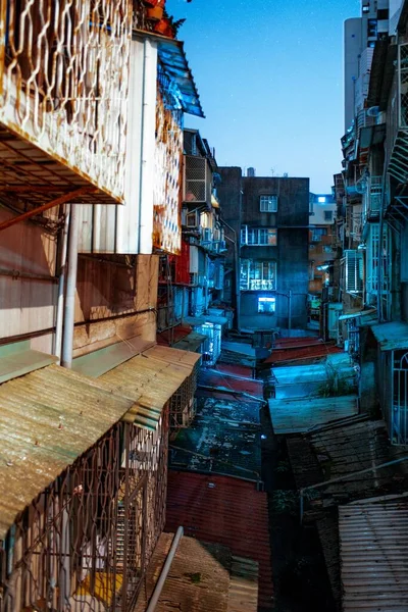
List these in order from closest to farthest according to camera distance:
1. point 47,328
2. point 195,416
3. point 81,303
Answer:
point 47,328
point 81,303
point 195,416

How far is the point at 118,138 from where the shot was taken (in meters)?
5.40

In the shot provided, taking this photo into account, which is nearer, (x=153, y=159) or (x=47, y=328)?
(x=47, y=328)

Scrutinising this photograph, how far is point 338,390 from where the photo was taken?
22328mm

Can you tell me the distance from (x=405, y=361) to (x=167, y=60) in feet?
41.1

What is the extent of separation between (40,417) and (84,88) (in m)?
3.23

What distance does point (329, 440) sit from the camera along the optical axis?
16.2 metres

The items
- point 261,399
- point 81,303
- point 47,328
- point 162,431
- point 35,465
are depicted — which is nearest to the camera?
point 35,465

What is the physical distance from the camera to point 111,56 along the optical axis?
17.6 ft

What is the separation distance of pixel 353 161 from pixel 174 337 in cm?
1748

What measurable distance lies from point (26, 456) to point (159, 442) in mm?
6666

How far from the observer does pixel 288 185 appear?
51750 millimetres

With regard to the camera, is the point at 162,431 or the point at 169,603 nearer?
the point at 169,603

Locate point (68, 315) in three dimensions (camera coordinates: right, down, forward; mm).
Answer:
(-1961, 141, 6523)

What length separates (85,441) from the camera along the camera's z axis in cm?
421

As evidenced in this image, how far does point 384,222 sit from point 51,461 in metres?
17.9

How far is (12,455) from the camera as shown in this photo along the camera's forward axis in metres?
3.58

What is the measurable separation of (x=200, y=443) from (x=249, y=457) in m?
1.85

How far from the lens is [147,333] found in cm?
1223

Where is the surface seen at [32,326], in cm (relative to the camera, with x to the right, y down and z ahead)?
(-219, 27, 572)

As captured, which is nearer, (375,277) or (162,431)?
(162,431)

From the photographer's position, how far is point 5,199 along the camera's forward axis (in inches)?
188

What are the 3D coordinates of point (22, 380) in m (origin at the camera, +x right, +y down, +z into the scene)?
(-1.98, 0.82, 4.91)
